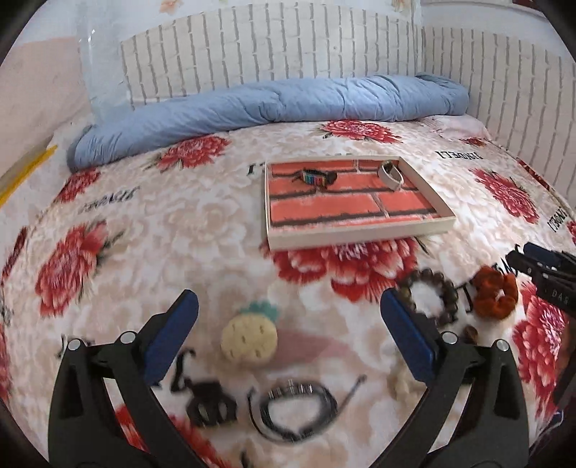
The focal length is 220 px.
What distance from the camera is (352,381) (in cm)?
18.0

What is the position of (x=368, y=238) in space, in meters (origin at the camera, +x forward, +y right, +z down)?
(0.316, 0.119, 0.014)

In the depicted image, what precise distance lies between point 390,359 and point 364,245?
17.5 centimetres

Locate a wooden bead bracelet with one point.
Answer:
(430, 297)

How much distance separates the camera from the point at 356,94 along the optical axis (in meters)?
0.761

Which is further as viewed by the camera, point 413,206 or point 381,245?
point 413,206

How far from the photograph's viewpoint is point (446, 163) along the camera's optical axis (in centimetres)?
51.9

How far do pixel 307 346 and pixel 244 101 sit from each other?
0.798m

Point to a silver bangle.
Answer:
(391, 173)

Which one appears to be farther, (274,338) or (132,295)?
(132,295)

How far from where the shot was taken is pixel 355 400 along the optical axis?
16.4 centimetres

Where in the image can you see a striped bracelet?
(317, 177)

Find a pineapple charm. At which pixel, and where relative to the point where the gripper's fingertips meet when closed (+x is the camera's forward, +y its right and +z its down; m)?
[249,337], offset (0.058, -0.036, 0.066)

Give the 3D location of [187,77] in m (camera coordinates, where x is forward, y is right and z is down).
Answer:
(0.888, -0.534, -0.806)

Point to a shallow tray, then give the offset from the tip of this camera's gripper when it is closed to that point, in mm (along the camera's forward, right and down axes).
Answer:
(360, 236), offset (180, 105, -25)

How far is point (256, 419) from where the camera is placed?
154mm

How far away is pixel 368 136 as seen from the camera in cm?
65.4

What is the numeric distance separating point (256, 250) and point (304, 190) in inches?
6.58

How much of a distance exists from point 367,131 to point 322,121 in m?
0.187

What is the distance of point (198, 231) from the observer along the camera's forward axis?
355mm

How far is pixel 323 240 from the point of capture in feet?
1.018

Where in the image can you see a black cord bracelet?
[299,410]
